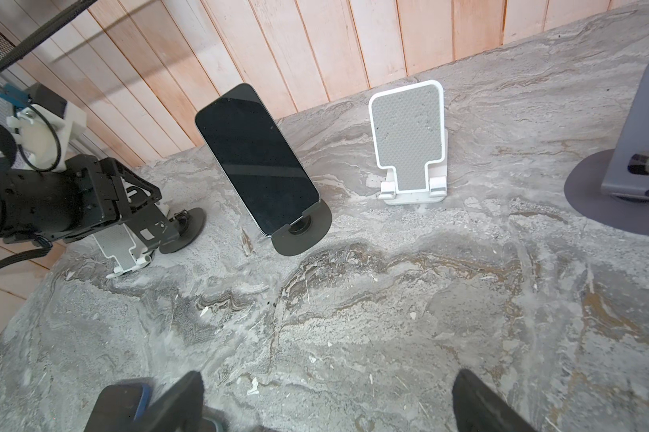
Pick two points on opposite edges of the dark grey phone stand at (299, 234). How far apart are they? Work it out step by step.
Real size ≈ 7.9 cm
Opposite edges: (277, 251), (331, 212)
Apparent size = √((331 - 277)² + (251 - 212)²) = 67 px
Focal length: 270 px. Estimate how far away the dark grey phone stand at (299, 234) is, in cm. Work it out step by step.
Depth = focal length × real size / apparent size = 270 × 7.9 / 67 = 31.8 cm
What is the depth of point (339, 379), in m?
0.218
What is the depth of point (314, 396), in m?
0.218
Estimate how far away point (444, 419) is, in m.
0.179
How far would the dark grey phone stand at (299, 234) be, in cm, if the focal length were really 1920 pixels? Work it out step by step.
Depth = focal length × real size / apparent size = 1920 × 7.9 / 67 = 226.4 cm
